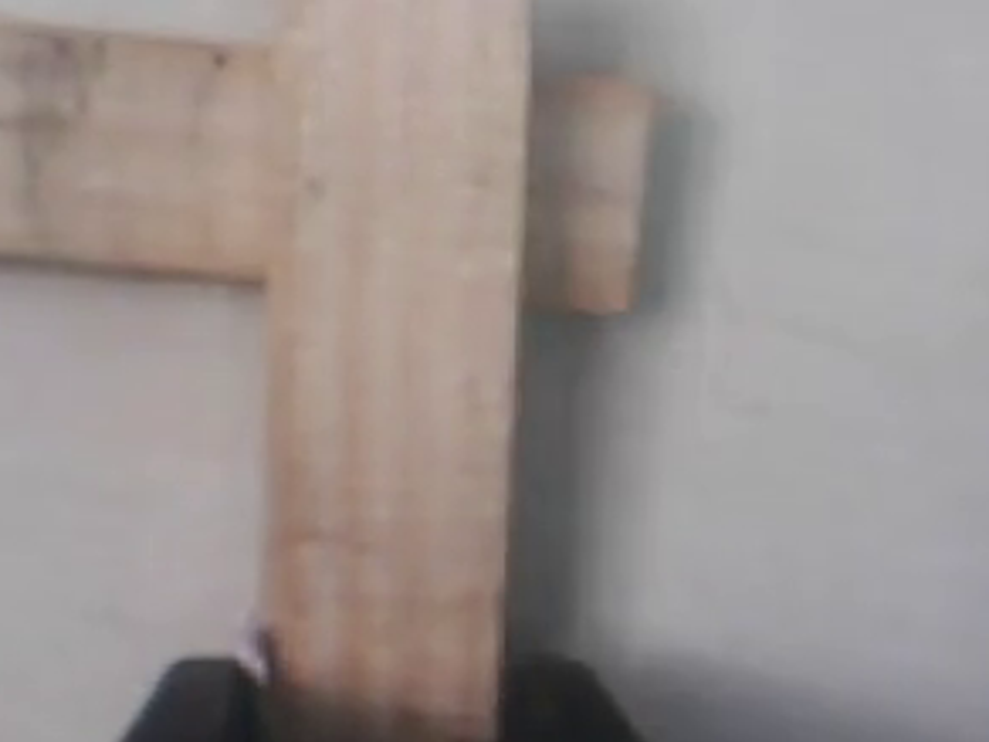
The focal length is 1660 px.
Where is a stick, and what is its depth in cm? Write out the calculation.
Position in the image: (408, 45)
Opposite edges: (269, 580), (502, 585)
Size in pixels = √((502 - 269)² + (585 - 580)²) = 233 px
Actual size ≈ 1.5 cm
Distance from the camera = focal length · actual size / size in pixels = 1660 · 1.5 / 233 = 10.7 cm
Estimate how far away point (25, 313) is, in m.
0.13
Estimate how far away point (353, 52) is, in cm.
10.3
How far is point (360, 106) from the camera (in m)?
0.10
